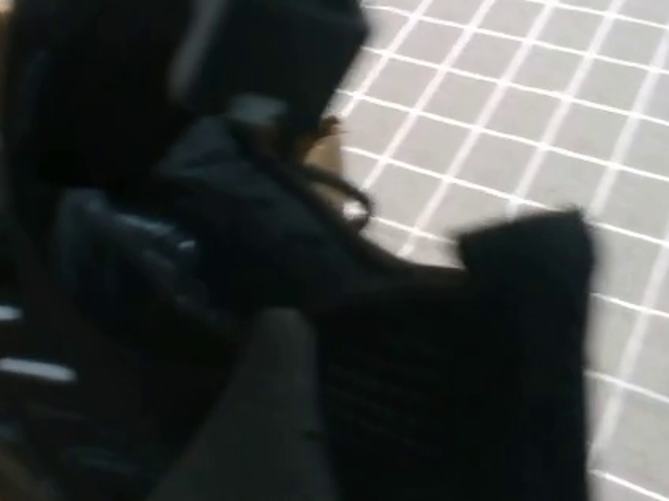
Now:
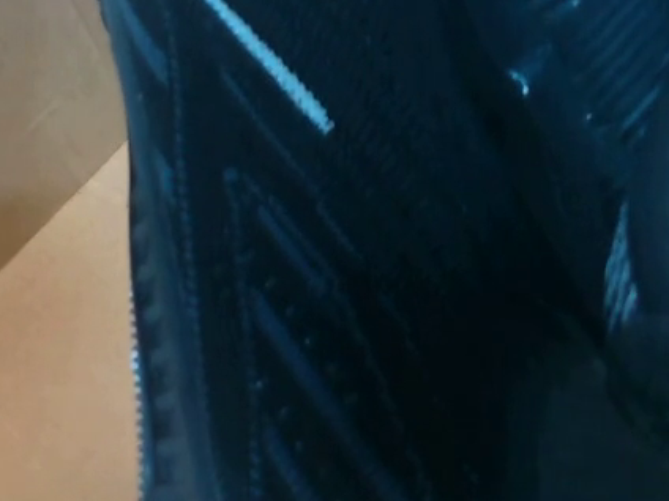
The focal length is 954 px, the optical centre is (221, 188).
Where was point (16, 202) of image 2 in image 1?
out of view
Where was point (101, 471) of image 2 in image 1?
out of view
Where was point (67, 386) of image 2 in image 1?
out of view
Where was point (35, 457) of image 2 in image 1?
out of view
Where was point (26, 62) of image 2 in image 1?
out of view
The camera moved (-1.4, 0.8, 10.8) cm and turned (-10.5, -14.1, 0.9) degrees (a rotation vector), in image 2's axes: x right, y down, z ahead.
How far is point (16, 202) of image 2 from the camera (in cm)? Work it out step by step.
Match in image 1: out of view, so can't triangulate
Depth by eye ≈ 38.6 cm
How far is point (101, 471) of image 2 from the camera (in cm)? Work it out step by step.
Match in image 1: out of view, so can't triangulate
Depth by eye ≈ 31.9 cm
